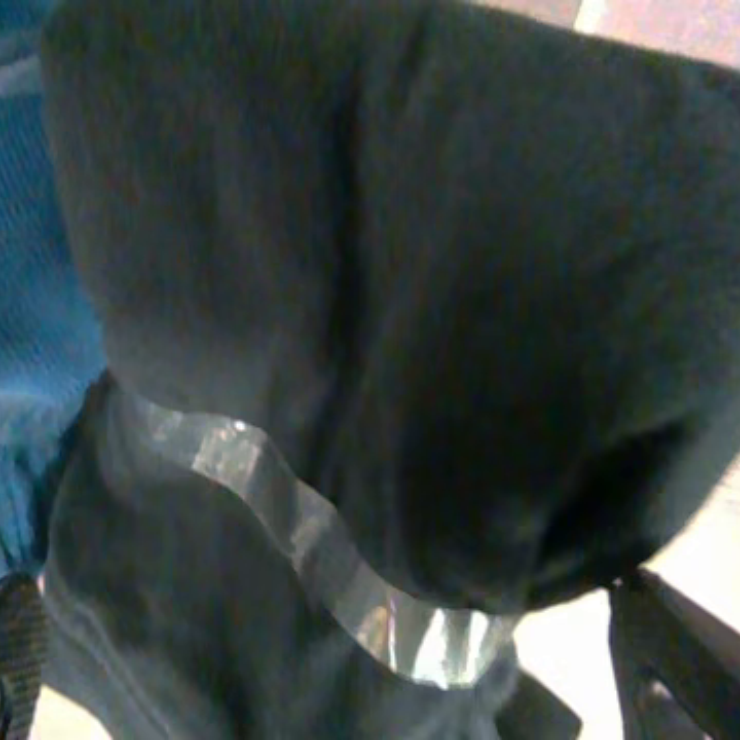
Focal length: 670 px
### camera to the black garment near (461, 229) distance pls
8.7 cm

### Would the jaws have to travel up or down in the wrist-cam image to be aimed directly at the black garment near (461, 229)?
up

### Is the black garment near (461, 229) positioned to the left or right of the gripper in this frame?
right

